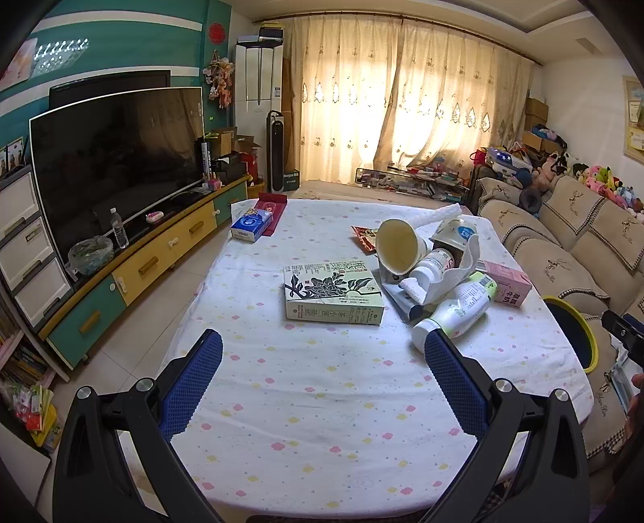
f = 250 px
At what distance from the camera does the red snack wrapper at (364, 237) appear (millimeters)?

Somewhere near 470 mm.

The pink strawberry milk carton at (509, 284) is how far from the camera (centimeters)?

That's 32.9 cm.

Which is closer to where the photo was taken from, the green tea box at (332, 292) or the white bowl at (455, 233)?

The green tea box is the nearer one.

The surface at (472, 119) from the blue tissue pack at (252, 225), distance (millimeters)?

Approximately 2987 mm.

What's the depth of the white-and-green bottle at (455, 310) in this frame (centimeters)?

About 27.2 cm from the camera.

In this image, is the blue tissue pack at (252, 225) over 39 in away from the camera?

No.

